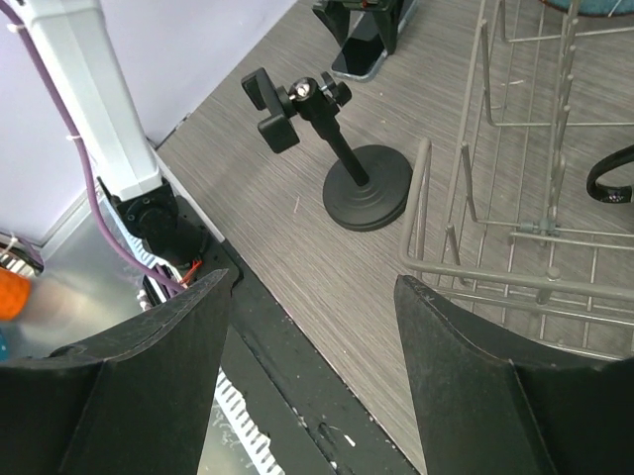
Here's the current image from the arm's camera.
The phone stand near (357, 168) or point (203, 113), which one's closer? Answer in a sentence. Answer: Of point (203, 113) and the phone stand near (357, 168), the camera is closer to the phone stand near (357, 168).
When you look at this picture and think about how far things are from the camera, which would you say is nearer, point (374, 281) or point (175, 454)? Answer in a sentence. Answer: Out of point (374, 281) and point (175, 454), closest to the camera is point (175, 454).
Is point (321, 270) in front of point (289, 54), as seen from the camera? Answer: Yes
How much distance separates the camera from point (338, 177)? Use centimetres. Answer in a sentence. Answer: Point (338, 177) lies at roughly 47.3 centimeters from the camera.
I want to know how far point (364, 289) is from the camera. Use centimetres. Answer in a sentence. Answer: The camera's distance to point (364, 289) comes out to 42.3 centimeters.
